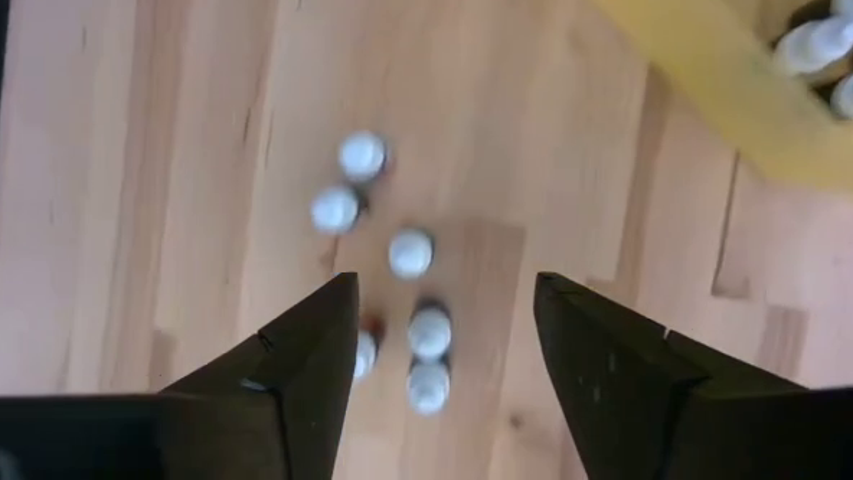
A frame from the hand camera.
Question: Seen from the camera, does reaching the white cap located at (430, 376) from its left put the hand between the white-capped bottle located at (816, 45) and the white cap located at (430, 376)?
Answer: no

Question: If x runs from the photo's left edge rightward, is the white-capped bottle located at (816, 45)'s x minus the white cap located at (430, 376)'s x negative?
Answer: no

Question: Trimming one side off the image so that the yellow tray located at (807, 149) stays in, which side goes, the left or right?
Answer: left

